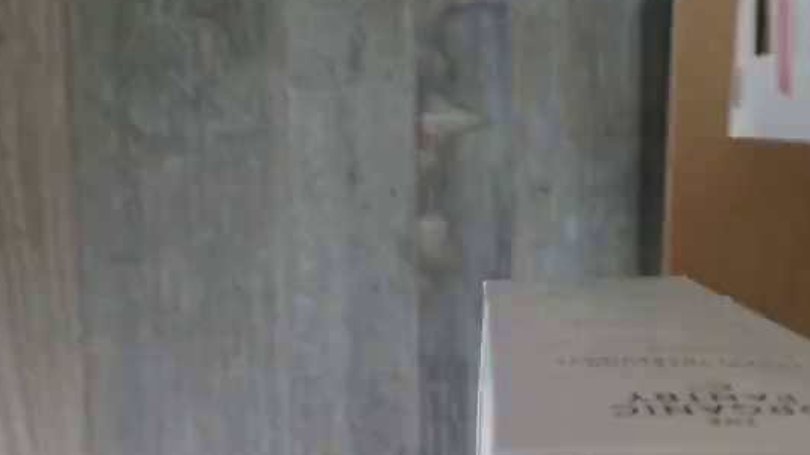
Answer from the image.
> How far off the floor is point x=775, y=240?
Its height is 7.1 cm.
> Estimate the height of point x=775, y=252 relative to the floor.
It's 7.1 cm up.
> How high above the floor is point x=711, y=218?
Its height is 7.1 cm.
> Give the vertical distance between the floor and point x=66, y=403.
It's 0.0 cm up.
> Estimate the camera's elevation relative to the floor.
It's 38.7 cm up.
